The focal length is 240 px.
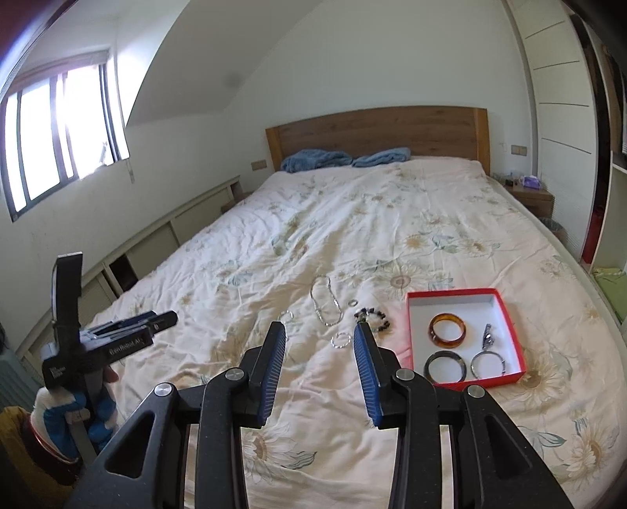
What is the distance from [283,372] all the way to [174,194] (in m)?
1.72

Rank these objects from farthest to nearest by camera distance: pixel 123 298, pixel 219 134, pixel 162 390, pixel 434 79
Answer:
pixel 219 134 > pixel 434 79 > pixel 123 298 > pixel 162 390

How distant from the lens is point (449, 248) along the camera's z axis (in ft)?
2.06

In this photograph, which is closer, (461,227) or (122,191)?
(461,227)

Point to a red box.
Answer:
(506, 313)

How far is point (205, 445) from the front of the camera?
0.04 m

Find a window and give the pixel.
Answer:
[59,133]

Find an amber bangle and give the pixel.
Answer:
(448,330)

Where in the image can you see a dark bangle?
[446,367]

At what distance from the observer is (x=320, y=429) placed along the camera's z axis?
0.29 metres

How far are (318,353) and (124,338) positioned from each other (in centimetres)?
34.7

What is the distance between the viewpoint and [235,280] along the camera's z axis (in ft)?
2.21

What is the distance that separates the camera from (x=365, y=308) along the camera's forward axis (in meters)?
0.50

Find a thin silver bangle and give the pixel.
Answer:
(487, 364)

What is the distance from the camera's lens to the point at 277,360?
9.2 cm

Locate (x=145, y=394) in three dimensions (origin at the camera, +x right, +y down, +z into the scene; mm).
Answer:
(-369, 273, 362)

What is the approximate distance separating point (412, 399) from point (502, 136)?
2.21m

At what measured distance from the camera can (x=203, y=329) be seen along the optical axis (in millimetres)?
513

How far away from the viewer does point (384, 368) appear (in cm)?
8.4

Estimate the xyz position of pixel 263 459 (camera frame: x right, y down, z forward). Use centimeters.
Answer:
(-7.9, 27.4, 25.8)

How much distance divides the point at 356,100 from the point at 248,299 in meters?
1.78

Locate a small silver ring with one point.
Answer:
(340, 340)

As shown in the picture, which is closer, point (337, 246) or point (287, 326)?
point (287, 326)
